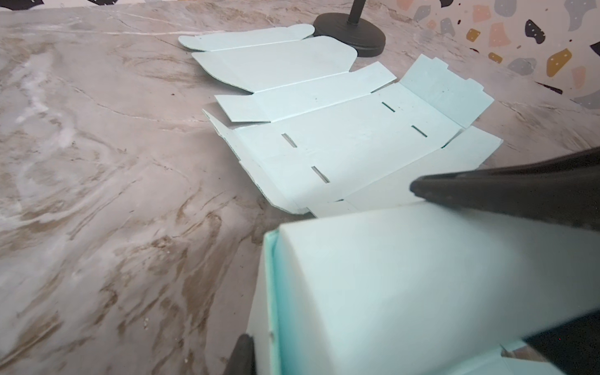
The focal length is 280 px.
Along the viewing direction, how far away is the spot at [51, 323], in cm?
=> 12.5 centimetres
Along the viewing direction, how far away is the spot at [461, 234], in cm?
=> 8.0 centimetres
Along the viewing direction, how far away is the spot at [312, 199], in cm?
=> 21.7 centimetres
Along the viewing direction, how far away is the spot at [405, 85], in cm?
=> 36.4 centimetres
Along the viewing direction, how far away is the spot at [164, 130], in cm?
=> 22.7 centimetres
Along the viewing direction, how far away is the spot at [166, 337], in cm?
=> 13.5 centimetres
